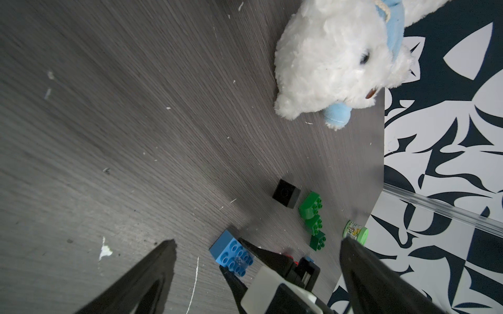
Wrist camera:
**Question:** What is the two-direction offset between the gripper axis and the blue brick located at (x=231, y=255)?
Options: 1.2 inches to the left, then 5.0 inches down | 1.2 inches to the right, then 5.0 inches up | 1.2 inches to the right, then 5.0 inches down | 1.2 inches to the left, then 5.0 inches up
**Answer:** 1.2 inches to the left, then 5.0 inches down

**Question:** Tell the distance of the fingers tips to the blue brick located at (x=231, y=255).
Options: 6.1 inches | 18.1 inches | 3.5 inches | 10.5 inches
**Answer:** 6.1 inches

